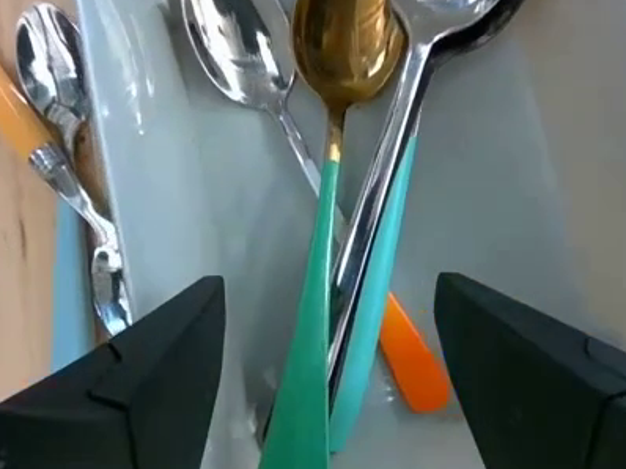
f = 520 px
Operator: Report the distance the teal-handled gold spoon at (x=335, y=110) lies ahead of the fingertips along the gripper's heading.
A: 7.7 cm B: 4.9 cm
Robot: A: 7.7 cm
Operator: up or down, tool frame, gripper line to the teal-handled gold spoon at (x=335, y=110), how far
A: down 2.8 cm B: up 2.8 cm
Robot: B: up 2.8 cm
